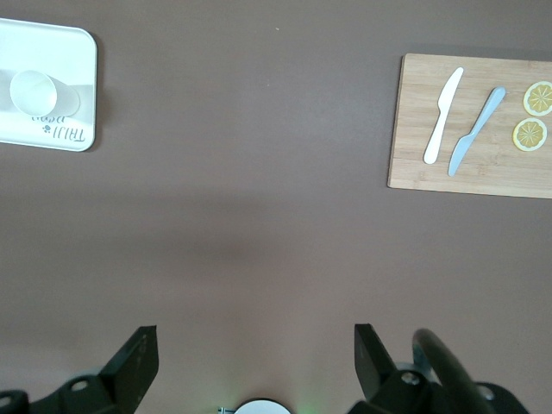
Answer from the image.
Estimate depth: the tray. (in centimeters)
It may not be in the frame, in which case answer "n/a".

61.0 centimeters

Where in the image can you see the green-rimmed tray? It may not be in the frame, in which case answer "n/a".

n/a

